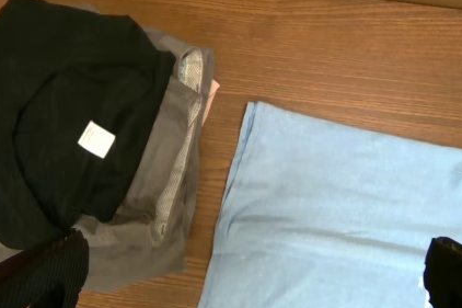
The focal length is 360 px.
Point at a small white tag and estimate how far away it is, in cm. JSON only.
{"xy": [97, 138], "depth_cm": 36.1}
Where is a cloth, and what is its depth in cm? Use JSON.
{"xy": [58, 75], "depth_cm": 34.3}
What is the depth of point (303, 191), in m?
0.448
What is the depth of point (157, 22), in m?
0.497
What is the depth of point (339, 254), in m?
0.432
